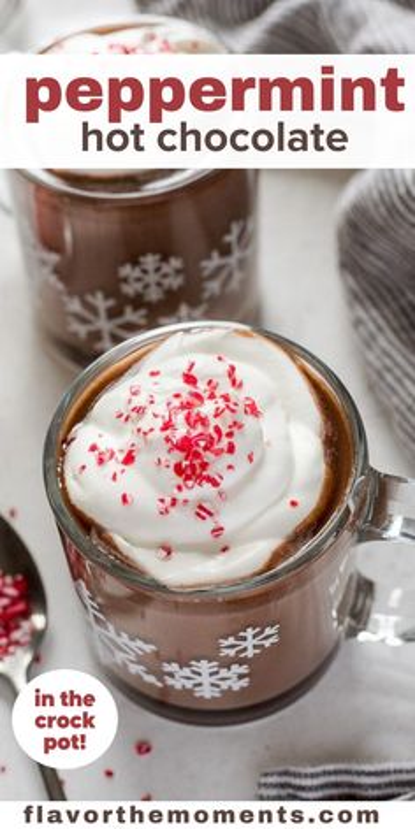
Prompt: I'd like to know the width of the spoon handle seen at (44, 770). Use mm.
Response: Just about 7 mm.

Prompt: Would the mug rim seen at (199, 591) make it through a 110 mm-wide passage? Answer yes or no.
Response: Yes

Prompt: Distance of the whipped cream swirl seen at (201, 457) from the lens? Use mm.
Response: Estimated at 612 mm.

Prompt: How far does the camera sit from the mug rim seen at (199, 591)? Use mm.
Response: Estimated at 601 mm.

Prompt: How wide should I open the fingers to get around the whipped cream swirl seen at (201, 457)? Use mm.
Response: Roughly 68 mm.

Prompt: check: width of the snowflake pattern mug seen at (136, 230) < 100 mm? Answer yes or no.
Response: Yes

